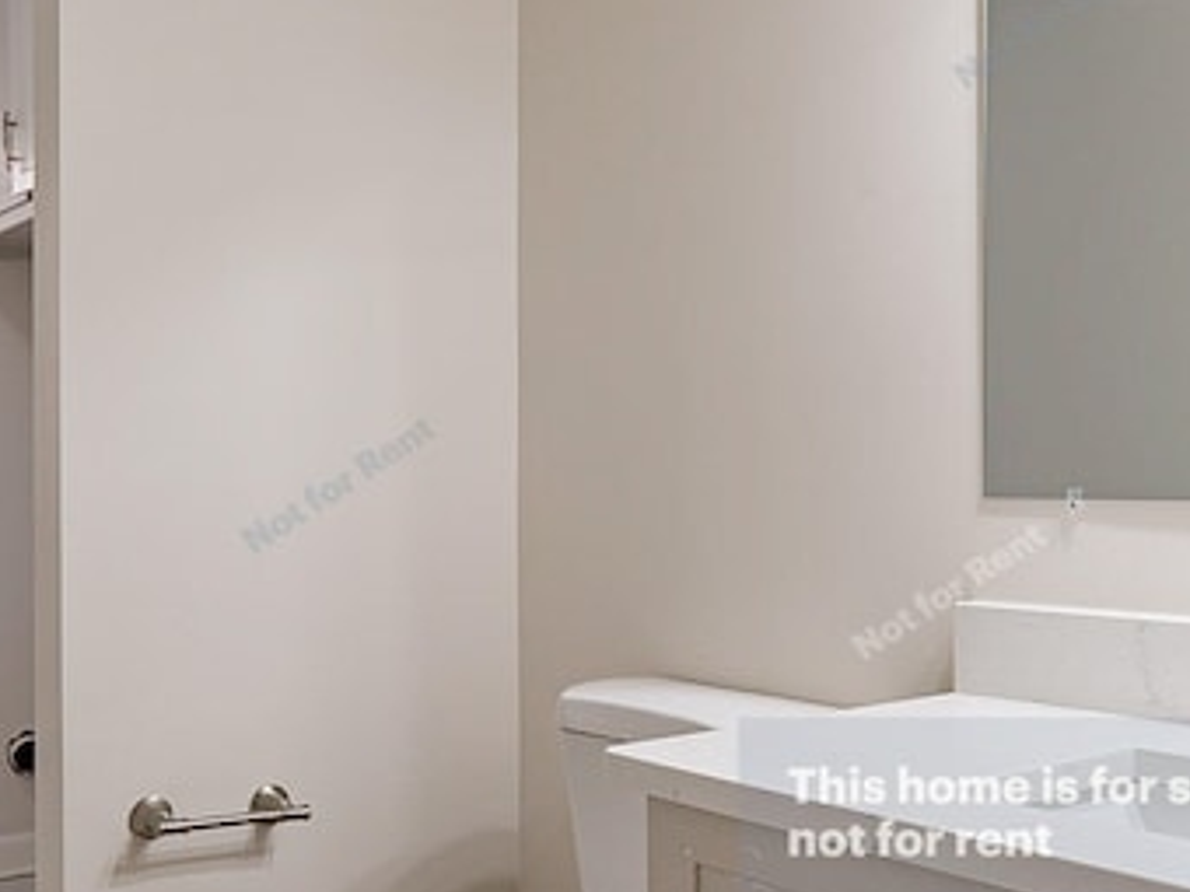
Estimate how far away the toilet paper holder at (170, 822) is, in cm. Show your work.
Endpoints: (128, 830), (312, 808)
Physical size: about 26.6 cm
Size in the image = sqrt((312 - 128)^2 + (830 - 808)^2) = 185 px
Focal length: about 1440 px
Distance from the camera = focal length * physical size / size in the image = 1440 * 26.6 / 185 = 207.0 cm
